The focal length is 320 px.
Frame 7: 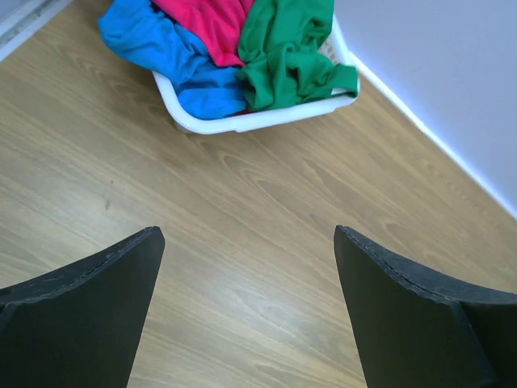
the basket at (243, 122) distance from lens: 325mm
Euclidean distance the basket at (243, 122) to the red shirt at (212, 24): 106mm
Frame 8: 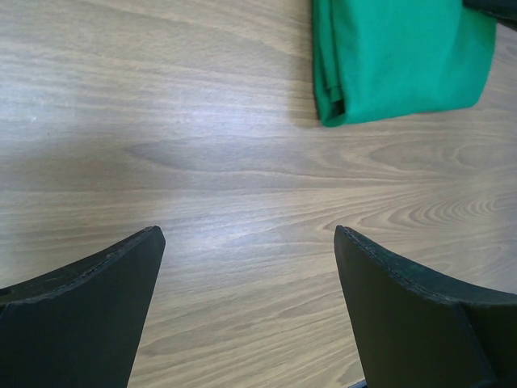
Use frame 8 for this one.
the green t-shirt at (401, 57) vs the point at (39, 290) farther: The green t-shirt at (401, 57)
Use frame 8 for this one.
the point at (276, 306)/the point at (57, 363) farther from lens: The point at (276, 306)
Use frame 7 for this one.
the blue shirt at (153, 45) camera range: 280mm
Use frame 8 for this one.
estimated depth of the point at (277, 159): 249mm
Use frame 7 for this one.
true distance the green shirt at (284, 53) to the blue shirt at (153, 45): 134mm
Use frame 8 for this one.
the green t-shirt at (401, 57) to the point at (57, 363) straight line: 302mm
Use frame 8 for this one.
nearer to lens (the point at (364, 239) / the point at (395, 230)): The point at (364, 239)
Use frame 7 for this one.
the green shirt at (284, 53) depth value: 334mm
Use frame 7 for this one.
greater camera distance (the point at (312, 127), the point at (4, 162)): The point at (312, 127)
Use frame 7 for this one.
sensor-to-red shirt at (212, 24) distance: 321mm
